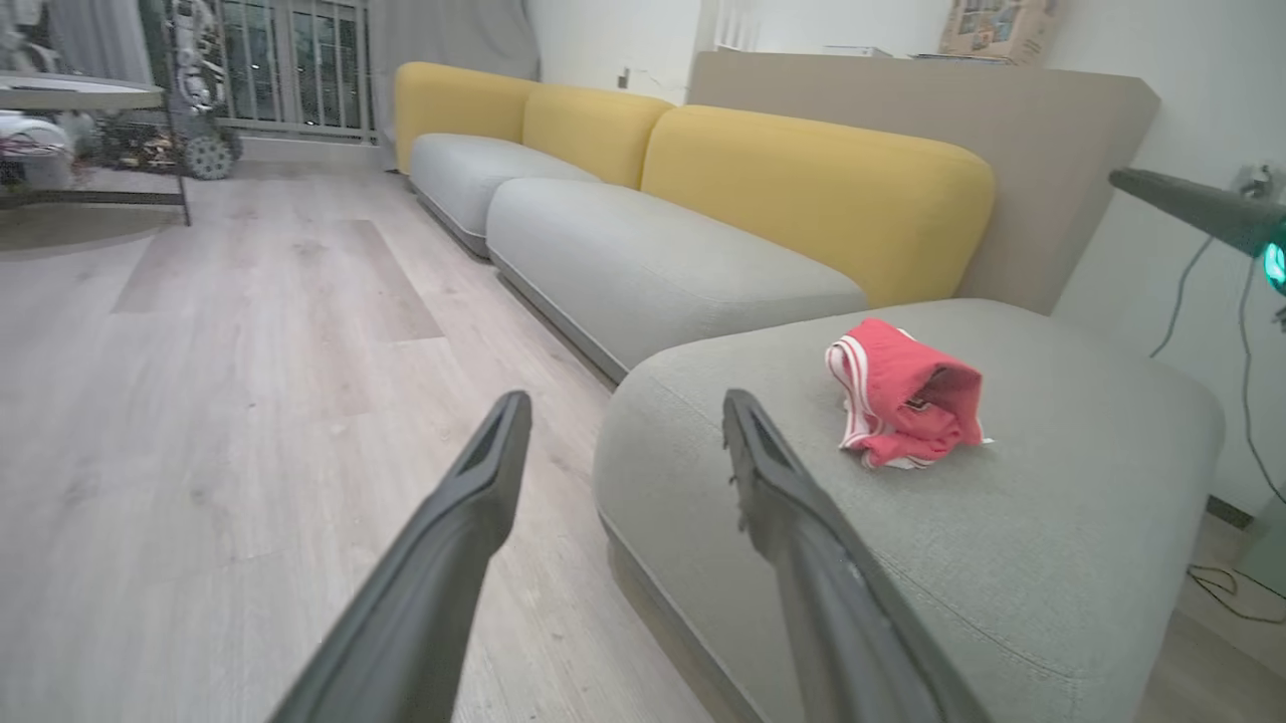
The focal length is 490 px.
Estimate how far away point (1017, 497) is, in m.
0.45
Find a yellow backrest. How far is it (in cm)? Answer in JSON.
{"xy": [872, 199], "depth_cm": 119.8}
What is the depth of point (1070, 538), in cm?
41.2
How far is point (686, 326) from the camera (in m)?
0.93
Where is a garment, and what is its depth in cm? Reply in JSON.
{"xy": [912, 388], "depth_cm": 44.1}
